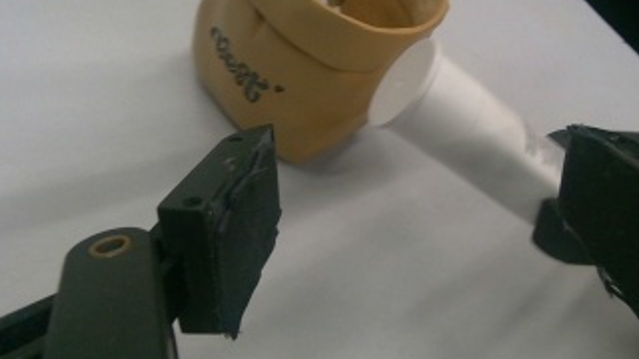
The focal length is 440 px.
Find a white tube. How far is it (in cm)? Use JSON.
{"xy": [432, 102], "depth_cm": 10.4}
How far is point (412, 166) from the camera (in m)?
0.21
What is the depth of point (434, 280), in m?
0.18
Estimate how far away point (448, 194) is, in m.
0.21
